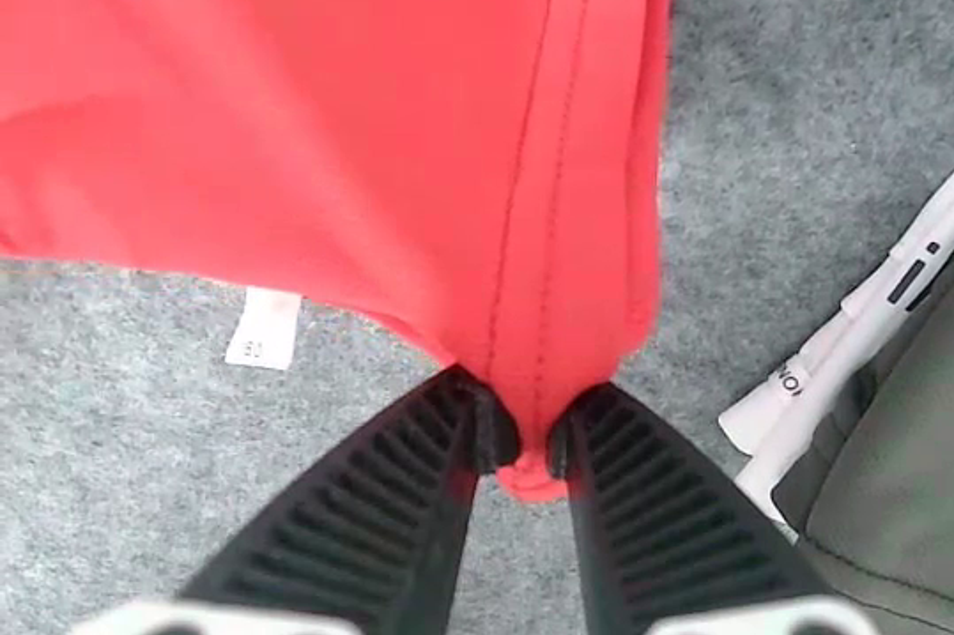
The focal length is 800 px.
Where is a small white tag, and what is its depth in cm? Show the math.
Position in the image: (268, 331)
Edges: (237, 324), (295, 334)
Size in pixels = sqrt((295 - 237)**2 + (334 - 324)**2) = 59 px
Actual size ~ 1.5 cm
Depth = focal length * actual size / size in pixels = 800 * 1.5 / 59 = 20.3 cm
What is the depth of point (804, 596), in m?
0.08
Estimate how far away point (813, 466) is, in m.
0.20
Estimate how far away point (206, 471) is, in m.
0.23
